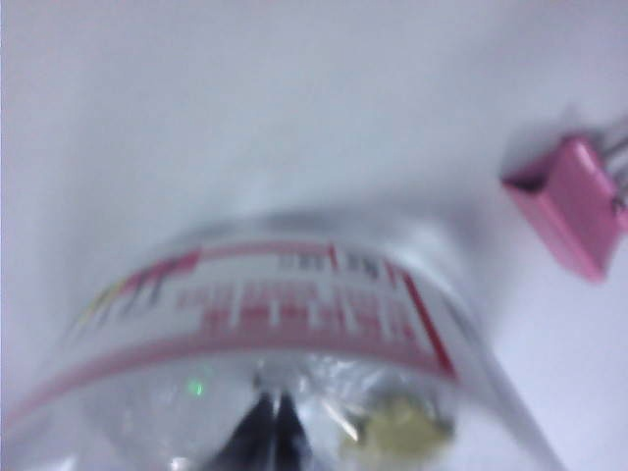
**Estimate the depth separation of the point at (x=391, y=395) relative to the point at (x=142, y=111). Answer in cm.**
3.4 cm

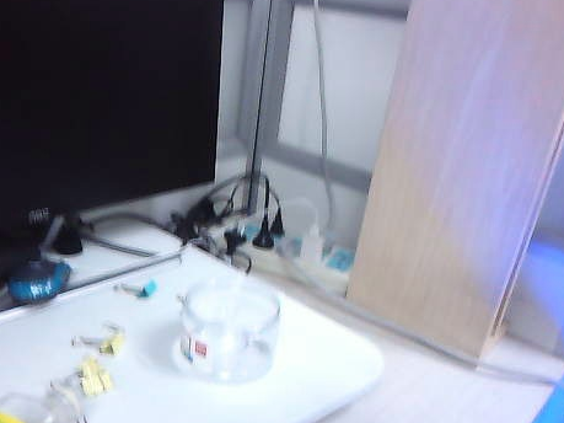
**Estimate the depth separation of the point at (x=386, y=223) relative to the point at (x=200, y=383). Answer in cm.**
22.1 cm

